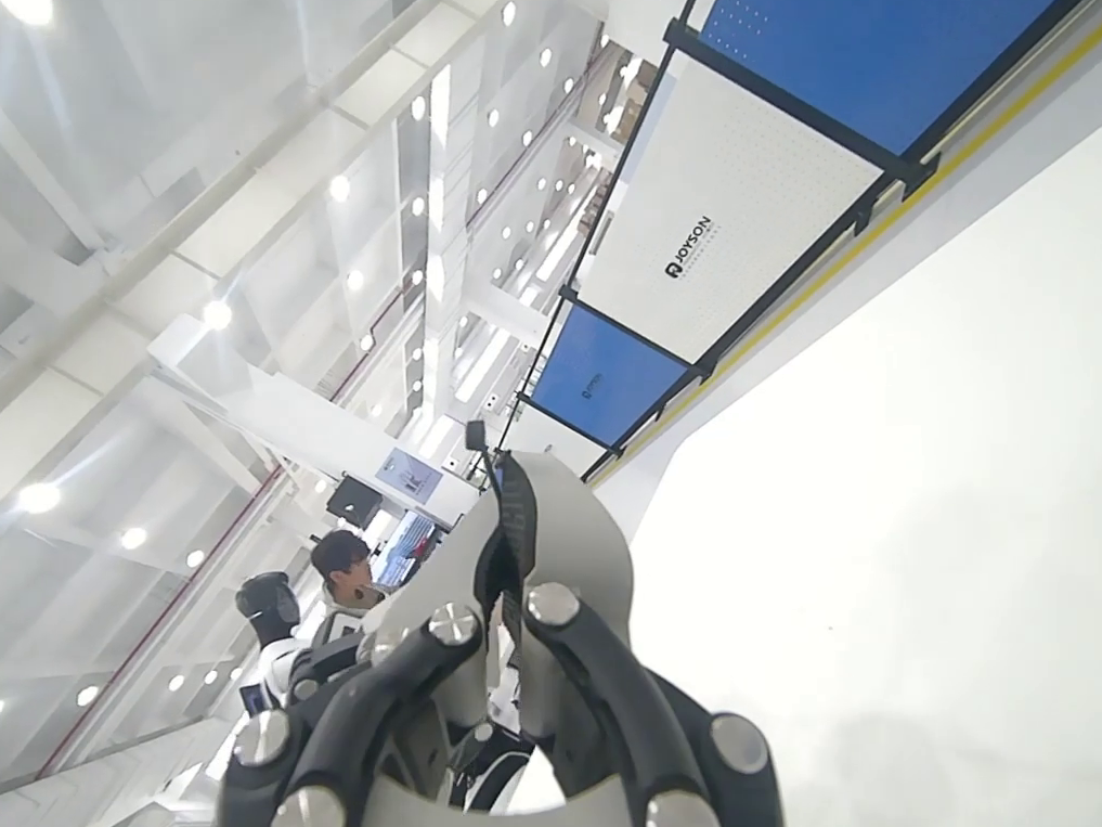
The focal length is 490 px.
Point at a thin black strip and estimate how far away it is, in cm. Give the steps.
Location: (681, 38)
Edges: (667, 29), (921, 181)
Size in the image = sqrt((921 - 667)^2 + (181 - 29)^2) = 296 px
True size: about 95.5 cm
Depth = focal length * true size / size in the image = 490 * 95.5 / 296 = 158.1 cm
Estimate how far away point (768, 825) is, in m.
0.06
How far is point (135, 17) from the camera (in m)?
2.54
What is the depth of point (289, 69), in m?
3.39
